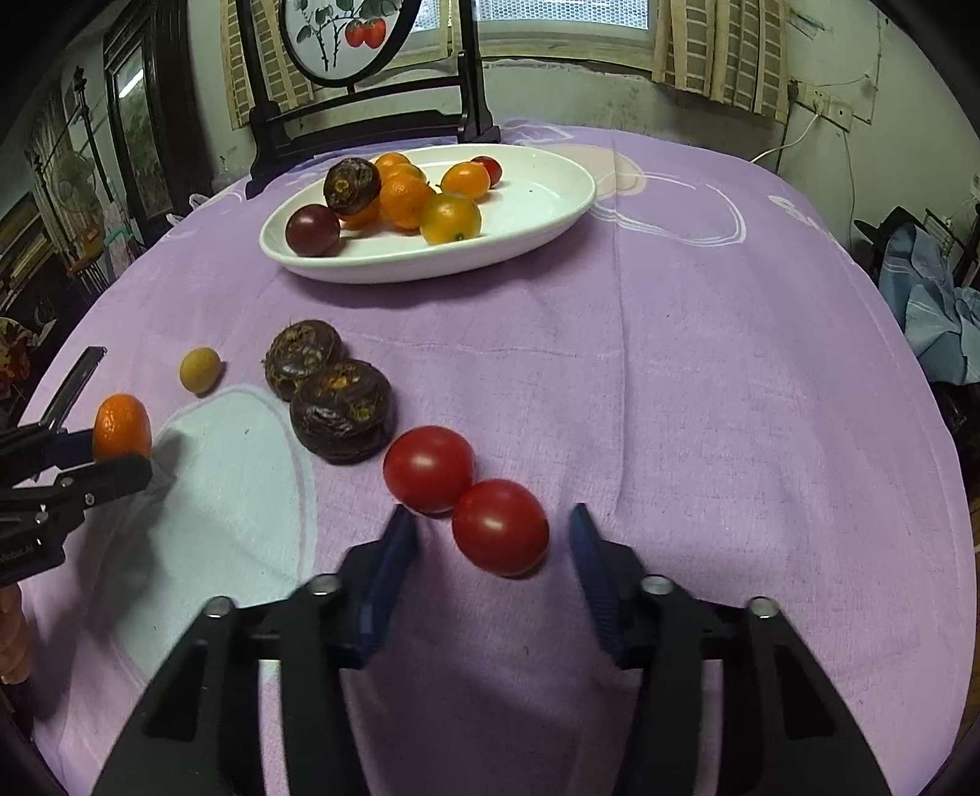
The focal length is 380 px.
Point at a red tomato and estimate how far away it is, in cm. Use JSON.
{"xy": [430, 465], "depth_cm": 11.5}
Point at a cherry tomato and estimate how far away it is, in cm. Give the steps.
Pixel: (498, 520)
Edges: (466, 492), (537, 564)
Apparent size = √((537 − 466)² + (564 − 492)²) = 101 px
Physical size ≈ 3.0 cm
Distance from the camera = focal length × physical size ÷ apparent size = 380 × 3.0 ÷ 101 = 11.3 cm
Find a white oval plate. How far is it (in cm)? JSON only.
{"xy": [546, 191], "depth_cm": 27.5}
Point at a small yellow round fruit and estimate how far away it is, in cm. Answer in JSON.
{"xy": [202, 366], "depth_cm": 16.4}
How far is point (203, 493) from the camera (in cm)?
13.6
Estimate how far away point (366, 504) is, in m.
0.132
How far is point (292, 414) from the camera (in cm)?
13.8
